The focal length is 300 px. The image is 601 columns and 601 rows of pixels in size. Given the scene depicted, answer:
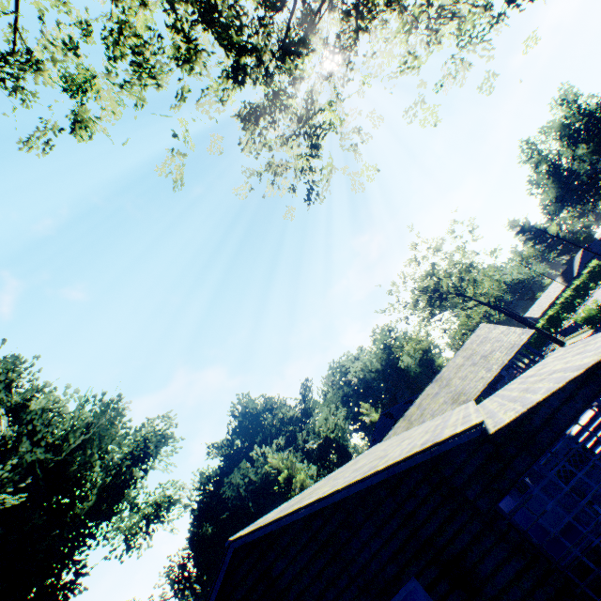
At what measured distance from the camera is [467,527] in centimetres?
595

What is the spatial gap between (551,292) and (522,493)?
7849 centimetres

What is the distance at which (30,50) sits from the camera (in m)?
8.24

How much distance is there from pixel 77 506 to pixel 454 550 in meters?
32.2

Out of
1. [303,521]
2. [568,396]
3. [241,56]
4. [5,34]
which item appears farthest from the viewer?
[5,34]

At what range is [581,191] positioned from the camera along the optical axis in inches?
2918

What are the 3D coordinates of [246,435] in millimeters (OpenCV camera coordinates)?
(-8726, 21777, 48562)

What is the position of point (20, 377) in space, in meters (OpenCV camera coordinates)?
(-24.18, 6.60, 25.92)

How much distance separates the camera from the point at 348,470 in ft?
34.6

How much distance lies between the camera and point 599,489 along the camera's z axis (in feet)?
17.4

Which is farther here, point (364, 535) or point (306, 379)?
point (306, 379)

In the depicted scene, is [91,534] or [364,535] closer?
[364,535]

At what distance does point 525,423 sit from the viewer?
554 cm

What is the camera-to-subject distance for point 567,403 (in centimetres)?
534

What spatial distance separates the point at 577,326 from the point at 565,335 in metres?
6.08

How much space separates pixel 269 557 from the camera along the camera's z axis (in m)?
7.60

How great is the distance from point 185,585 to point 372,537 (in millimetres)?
43996

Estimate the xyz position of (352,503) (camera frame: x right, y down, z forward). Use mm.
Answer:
(1216, 4744, 7012)

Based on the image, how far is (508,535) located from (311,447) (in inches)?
1808

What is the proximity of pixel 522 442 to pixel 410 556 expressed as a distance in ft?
10.9

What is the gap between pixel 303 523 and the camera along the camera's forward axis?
7.41 metres

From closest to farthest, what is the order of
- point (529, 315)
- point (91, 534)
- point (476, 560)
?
1. point (476, 560)
2. point (91, 534)
3. point (529, 315)

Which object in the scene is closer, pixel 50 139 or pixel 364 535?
pixel 364 535
